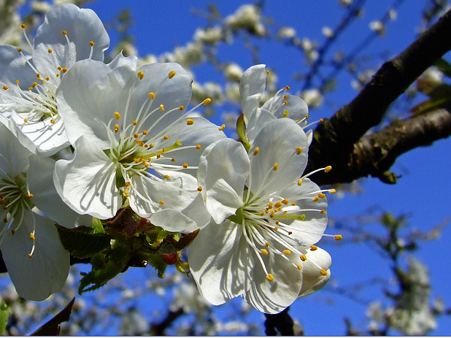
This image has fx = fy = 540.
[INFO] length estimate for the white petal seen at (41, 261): 2 cm
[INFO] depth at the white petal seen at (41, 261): 10 cm
